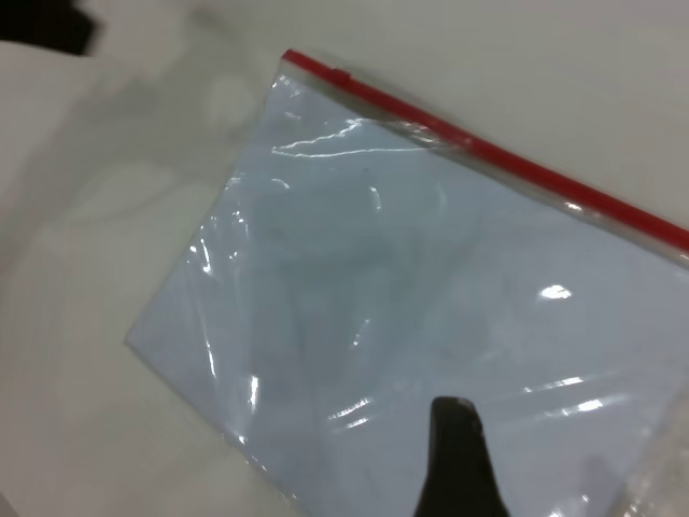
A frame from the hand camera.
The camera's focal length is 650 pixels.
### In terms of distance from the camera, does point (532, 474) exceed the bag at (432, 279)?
no

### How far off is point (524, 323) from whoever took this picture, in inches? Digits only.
13.3

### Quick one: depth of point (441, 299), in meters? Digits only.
0.360

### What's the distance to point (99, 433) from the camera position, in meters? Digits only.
0.431

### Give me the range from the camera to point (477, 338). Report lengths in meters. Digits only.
0.346

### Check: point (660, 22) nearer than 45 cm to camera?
yes

